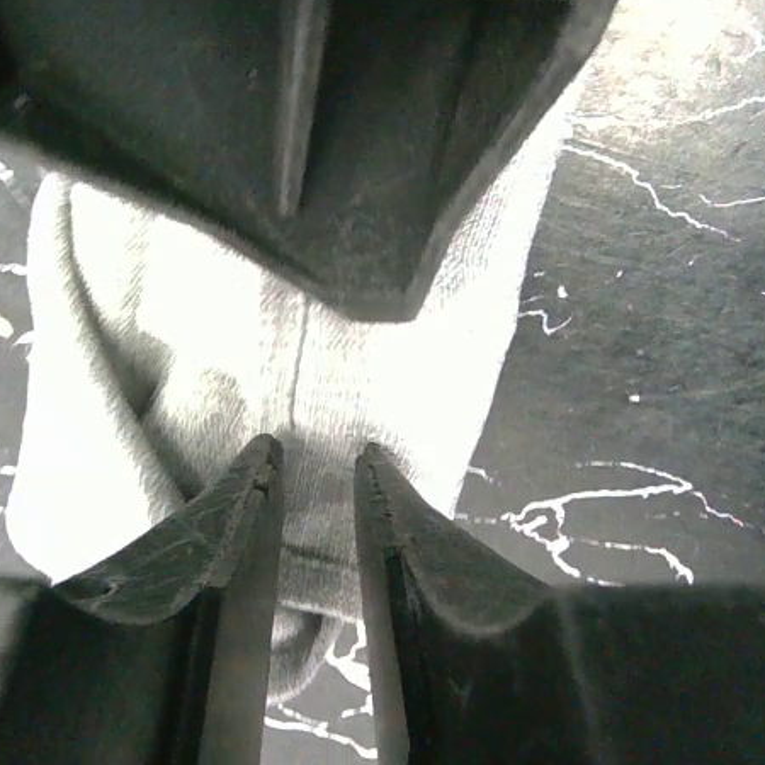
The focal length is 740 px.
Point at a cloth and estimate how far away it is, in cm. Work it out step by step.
Position in the image: (192, 357)
Edges: (30, 296), (485, 417)
Size in pixels = √((485 − 30)² + (417 − 296)²) = 471 px
True size ≈ 9.9 cm
Distance = focal length × true size ÷ size in pixels = 740 × 9.9 ÷ 471 = 15.6 cm
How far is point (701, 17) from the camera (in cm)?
12.6
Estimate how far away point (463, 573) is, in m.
0.080
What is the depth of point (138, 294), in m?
0.153
